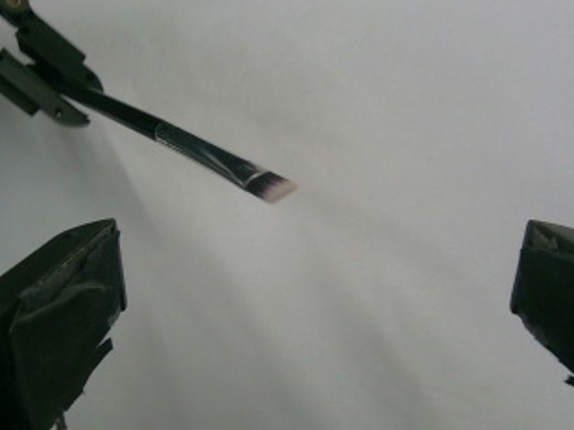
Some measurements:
(1) What's the range from the camera to the point at (480, 95)? Reply in plain English.
Solution: The camera is separated from the point at (480, 95) by 22.1 cm.
(2) depth from camera for the point at (181, 299)
Reply in plain English.
Solution: From the lens, the point at (181, 299) is about 19.5 cm away.
(3) From where the camera stands, is the point at (65, 133) or the point at (528, 215) closer? Reply in plain English.
Solution: Of the two, the point at (65, 133) and the point at (528, 215), the one nearest the camera is the point at (528, 215).
(4) Find the real distance, not the image one, between the point at (460, 298) and the point at (65, 133). Reply in plain English.
Solution: Straight-line distance, the point at (460, 298) to the point at (65, 133): 24.0 cm.
(5) Give an estimate of the distance between the point at (403, 235) and the point at (464, 189). Reply in plain English.
Solution: The point at (403, 235) and the point at (464, 189) sit about 4.0 cm from each other.
